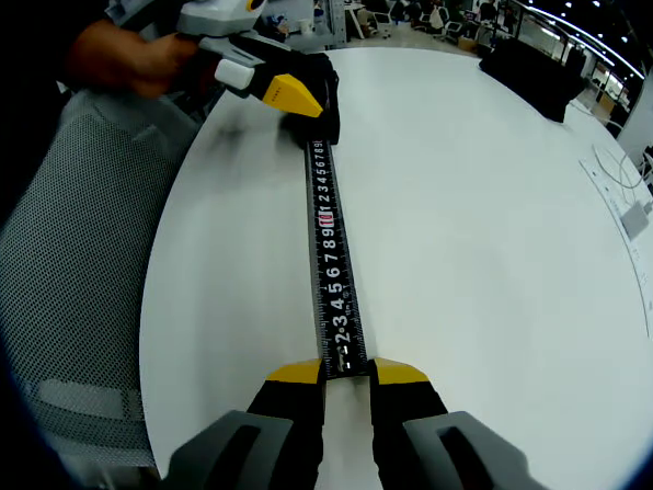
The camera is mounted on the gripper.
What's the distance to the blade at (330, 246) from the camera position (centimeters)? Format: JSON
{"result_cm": 14.3}
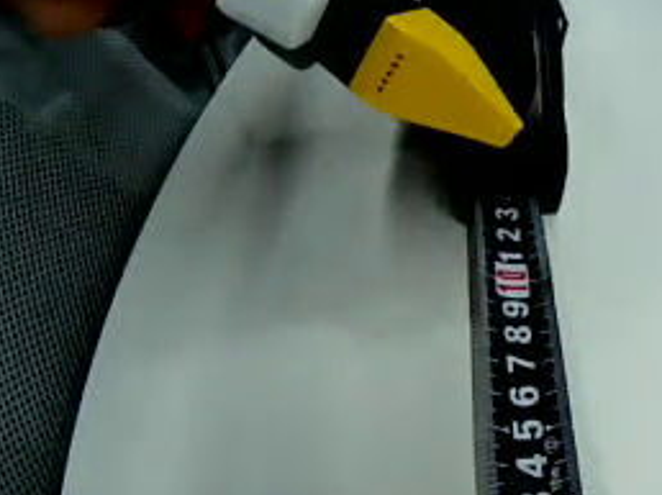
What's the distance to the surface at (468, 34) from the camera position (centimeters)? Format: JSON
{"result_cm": 15.7}
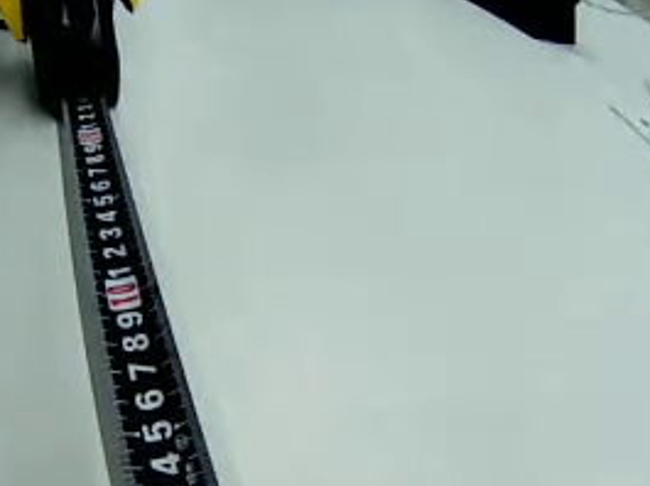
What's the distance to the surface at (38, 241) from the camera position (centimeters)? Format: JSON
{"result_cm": 17.9}
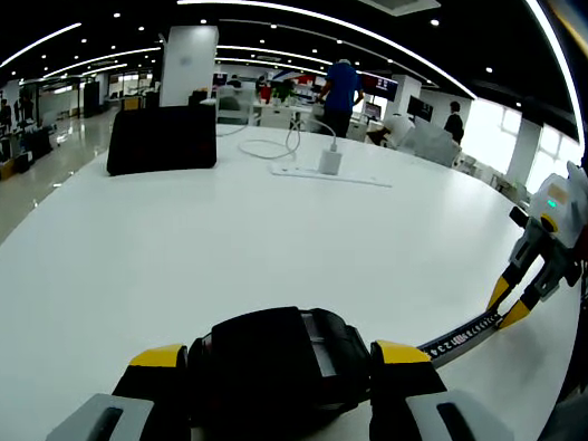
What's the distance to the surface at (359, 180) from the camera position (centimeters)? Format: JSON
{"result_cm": 51.7}
